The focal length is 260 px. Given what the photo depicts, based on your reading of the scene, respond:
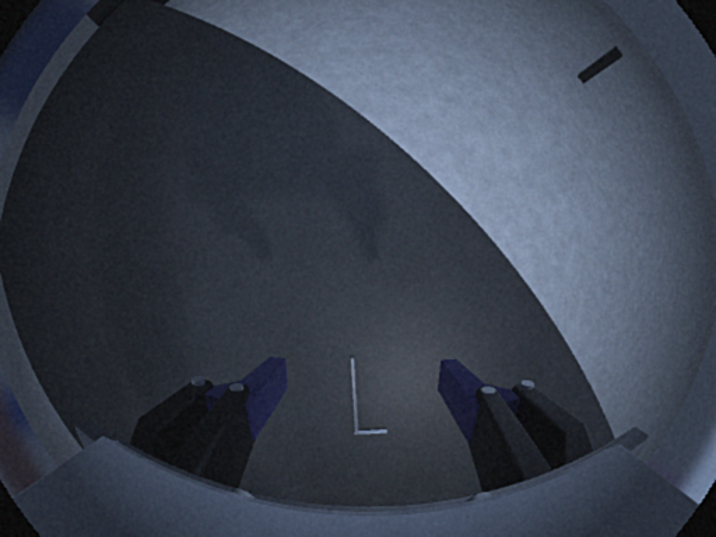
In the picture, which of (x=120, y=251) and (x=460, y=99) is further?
(x=460, y=99)

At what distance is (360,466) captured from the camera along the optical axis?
0.654 ft

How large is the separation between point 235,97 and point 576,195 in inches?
50.11

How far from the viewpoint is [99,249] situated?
182 mm

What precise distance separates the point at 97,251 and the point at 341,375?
296mm

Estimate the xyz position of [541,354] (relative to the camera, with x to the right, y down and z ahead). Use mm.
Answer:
(180, 84, 198)

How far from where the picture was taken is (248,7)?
739 mm

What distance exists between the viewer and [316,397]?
19.4 cm

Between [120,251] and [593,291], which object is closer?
[120,251]

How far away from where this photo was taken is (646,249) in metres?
0.855

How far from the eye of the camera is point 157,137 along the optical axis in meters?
0.179

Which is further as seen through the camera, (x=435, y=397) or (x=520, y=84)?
(x=520, y=84)

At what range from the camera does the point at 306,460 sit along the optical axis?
7.79 inches

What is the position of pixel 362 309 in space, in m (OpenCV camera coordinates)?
(0.004, 0.031, 0.192)

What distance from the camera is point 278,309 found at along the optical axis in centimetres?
19.0

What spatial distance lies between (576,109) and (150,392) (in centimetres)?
176.0

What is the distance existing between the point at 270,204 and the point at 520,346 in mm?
247
